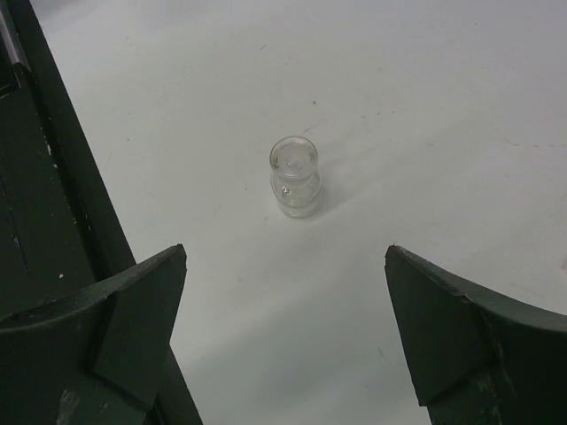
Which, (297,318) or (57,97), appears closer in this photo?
(297,318)

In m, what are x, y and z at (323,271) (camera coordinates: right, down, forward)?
(0.034, 0.054, 0.330)

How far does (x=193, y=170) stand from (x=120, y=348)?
303 mm

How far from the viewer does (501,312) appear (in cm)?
7.7

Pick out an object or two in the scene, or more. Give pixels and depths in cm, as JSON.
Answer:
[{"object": "vial", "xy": [295, 175], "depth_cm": 27.2}]

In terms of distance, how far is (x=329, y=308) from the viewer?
318 mm

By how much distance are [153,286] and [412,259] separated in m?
0.09

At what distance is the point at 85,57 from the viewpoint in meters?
0.45

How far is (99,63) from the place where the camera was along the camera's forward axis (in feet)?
1.45

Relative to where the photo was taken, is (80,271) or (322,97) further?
(322,97)

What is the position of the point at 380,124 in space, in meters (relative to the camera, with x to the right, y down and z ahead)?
(0.101, -0.098, 0.375)

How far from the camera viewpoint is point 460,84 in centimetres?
38.2

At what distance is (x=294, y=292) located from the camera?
326mm

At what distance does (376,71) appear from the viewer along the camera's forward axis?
398 millimetres

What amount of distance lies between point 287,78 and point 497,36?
0.817 feet

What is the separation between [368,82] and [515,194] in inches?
7.61

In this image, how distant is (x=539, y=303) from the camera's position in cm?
30.2

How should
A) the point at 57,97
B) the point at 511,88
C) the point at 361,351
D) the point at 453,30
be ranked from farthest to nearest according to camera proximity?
1. the point at 57,97
2. the point at 453,30
3. the point at 511,88
4. the point at 361,351
